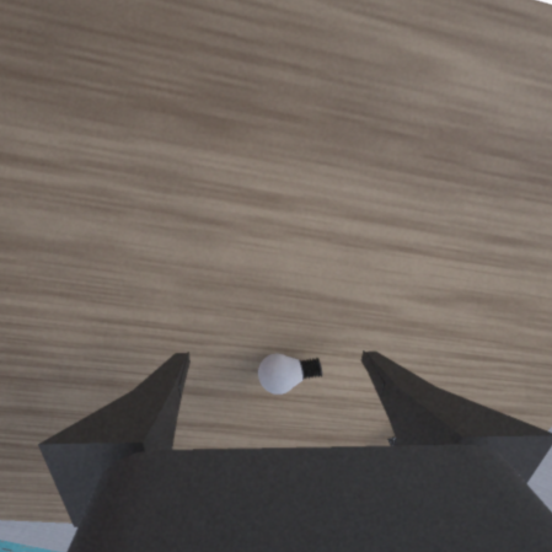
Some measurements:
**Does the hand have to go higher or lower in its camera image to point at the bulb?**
down

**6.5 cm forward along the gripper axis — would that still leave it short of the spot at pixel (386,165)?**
No

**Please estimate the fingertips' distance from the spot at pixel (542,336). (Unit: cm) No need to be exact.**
18

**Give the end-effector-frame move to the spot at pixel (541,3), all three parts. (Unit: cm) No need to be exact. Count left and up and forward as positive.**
(-10, 14, 3)

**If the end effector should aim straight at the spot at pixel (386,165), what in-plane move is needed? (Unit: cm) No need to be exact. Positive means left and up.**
(-5, 9)

